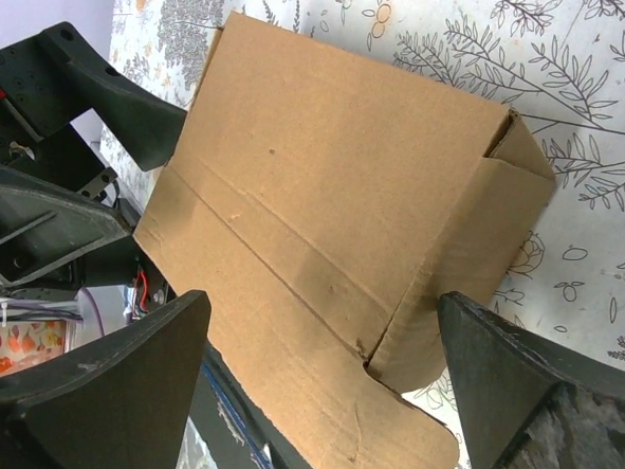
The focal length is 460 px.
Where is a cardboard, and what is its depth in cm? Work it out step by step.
Location: (356, 183)
Endpoints: (270, 420), (394, 68)
Size in the image = √((394 - 270)² + (420 - 68)²) = 373 px
Real size ≈ 14.1 cm
Depth = focal length · real size / size in the image = 460 · 14.1 / 373 = 17.4 cm
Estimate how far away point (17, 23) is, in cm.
59.4
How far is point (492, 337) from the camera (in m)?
0.102
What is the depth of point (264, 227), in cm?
19.9
